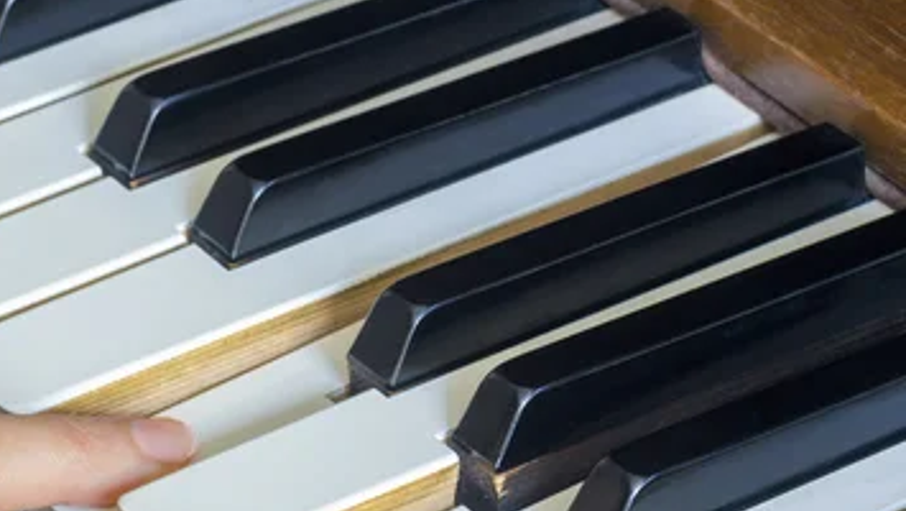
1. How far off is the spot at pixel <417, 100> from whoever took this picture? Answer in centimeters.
71.2
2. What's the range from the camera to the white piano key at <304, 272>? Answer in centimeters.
68.8
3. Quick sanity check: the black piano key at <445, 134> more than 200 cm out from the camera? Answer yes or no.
no
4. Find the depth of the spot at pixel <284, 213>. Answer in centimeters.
69.3
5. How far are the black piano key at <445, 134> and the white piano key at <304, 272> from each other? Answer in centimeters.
3.9
